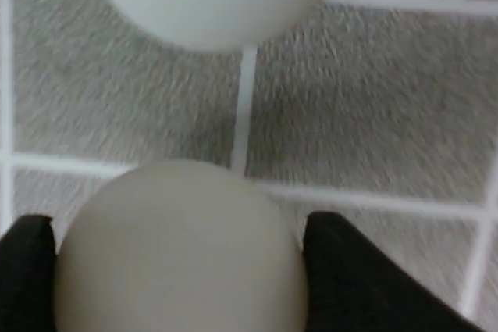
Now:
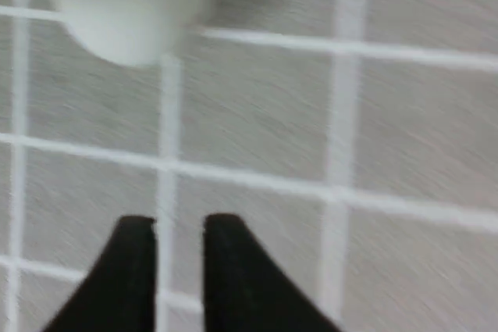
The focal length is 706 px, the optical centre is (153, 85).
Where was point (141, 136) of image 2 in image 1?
[202, 148]
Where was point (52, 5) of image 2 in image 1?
out of view
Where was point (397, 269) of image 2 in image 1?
out of view
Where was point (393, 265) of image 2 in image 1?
out of view
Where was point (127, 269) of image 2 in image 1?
on the gripper
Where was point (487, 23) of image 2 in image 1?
out of view
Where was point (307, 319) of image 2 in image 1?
on the gripper
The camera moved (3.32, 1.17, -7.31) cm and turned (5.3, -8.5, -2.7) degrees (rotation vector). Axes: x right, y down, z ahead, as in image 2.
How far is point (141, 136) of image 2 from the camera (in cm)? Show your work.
Match in image 1: (202, 148)
Lens distortion: small
Corrected for the turn = (202, 148) rotated by (-5.3, 8.5, 2.7) degrees = (306, 222)
Disparity in x = 306 − 141 = 165 px
Pixels from centre = 306 − 153 = 153 px
Depth = (focal length × move right − pixels from centre × move ahead) / disparity = (706 × 3.32 − 153 × (-7.31)) / 165 = (2343.92 − (-1118.43)) / 165 = 3462.35 / 165 = 21.0 cm
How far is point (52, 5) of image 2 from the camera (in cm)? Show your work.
Match in image 1: out of view, so can't triangulate
Depth ≈ 21.3 cm
